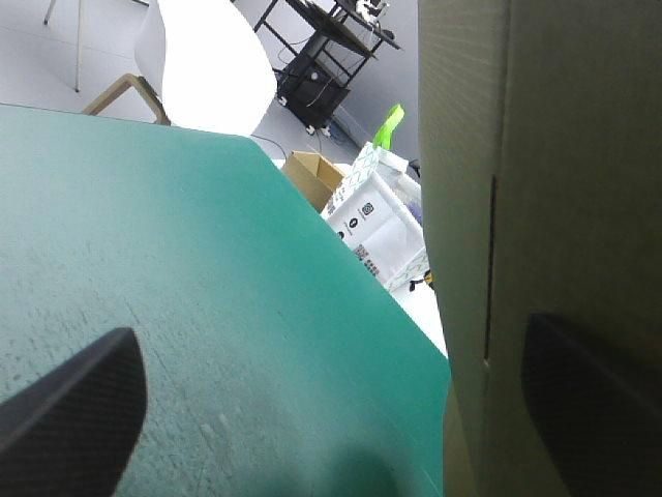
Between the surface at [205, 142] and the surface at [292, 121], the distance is 143 in.
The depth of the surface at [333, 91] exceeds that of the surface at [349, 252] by 145 in.
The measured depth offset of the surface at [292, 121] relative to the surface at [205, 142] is 140 in.
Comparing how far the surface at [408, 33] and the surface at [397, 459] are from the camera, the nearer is the surface at [397, 459].
